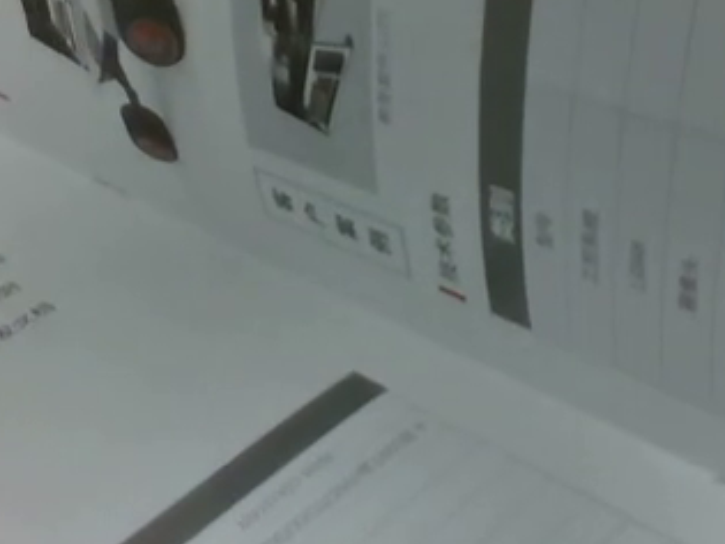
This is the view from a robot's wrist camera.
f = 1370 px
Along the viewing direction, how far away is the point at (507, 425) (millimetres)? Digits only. 217
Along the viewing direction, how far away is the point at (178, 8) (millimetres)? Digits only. 236
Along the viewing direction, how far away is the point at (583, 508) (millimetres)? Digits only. 203
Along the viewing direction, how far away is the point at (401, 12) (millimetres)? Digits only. 201
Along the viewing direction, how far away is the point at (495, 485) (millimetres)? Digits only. 209
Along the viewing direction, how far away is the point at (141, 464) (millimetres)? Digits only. 222
